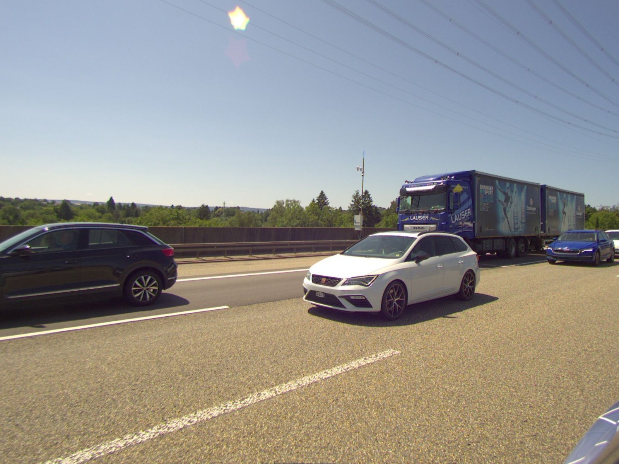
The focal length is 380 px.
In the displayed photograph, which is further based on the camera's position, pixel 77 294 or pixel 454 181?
pixel 454 181

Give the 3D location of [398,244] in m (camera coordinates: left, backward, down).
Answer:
(-1.87, -8.11, 0.25)

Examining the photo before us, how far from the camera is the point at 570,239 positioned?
16.8 m

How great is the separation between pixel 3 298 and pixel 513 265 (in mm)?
15786

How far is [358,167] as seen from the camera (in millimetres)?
23733

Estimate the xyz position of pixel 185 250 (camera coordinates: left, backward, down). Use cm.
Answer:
(505, -1559, 73)

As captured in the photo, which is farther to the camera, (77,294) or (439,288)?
(439,288)

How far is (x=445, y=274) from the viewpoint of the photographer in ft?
24.3

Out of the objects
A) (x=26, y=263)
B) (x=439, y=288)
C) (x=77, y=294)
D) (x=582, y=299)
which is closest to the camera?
(x=26, y=263)

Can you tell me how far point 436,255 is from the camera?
731 centimetres

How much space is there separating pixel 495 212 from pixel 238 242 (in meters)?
11.9

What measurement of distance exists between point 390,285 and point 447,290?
1.89 meters

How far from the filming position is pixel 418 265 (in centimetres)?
676

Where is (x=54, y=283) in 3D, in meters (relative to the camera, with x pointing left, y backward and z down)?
(4.15, -6.19, 0.80)

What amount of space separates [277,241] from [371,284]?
12826 mm

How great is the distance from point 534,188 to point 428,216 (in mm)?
9056

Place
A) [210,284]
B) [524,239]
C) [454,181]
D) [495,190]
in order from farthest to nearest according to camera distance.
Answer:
[524,239] > [495,190] > [454,181] > [210,284]

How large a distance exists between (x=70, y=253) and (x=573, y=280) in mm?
12577

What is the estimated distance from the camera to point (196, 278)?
11.3 metres

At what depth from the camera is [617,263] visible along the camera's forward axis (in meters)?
16.1

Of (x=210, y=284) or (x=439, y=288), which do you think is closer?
(x=439, y=288)

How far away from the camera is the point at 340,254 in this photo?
743cm

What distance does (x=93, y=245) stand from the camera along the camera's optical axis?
7898 millimetres
